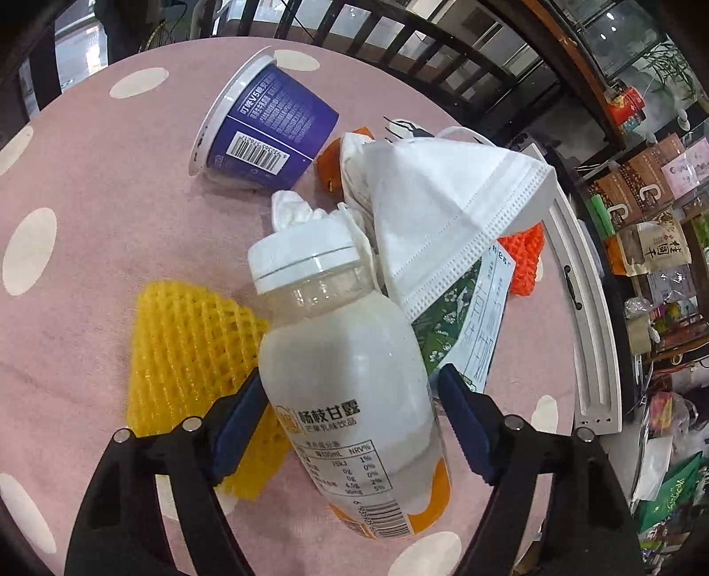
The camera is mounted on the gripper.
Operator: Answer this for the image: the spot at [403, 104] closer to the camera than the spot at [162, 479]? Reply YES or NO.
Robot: NO
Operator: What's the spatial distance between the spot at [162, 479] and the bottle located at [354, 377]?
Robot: 123mm
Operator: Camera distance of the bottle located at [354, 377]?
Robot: 76mm
